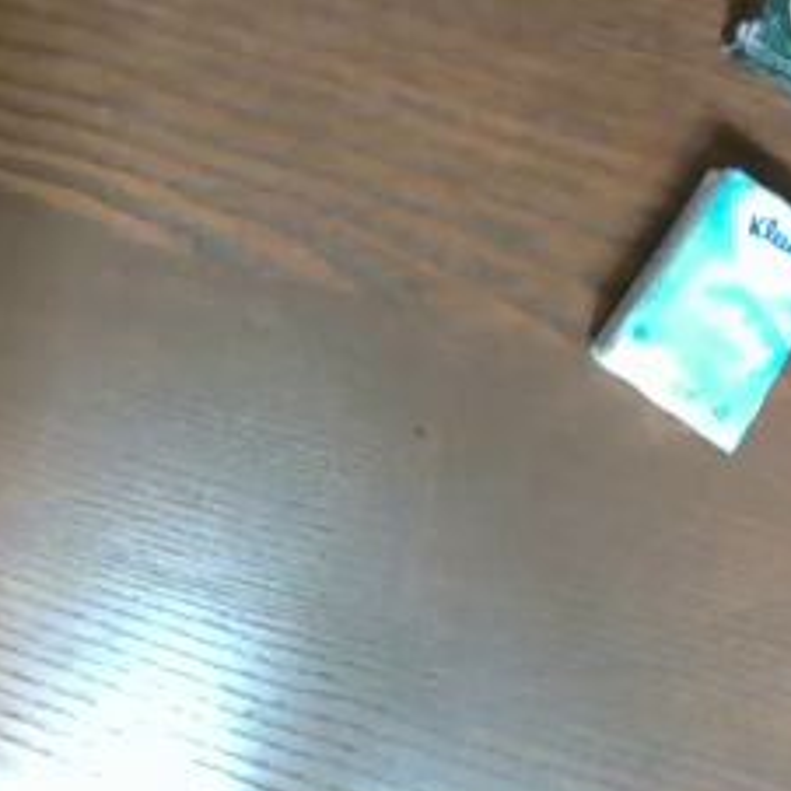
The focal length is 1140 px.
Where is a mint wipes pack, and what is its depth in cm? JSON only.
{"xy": [750, 267], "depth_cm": 34.8}
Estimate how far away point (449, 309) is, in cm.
38.1
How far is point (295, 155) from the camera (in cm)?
38.4
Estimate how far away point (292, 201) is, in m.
0.383
